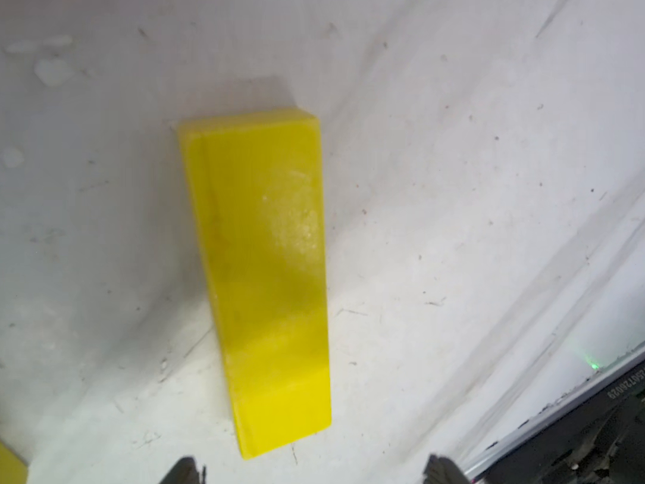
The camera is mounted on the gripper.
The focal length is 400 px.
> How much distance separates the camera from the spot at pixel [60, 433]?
0.107 meters
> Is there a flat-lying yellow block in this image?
yes
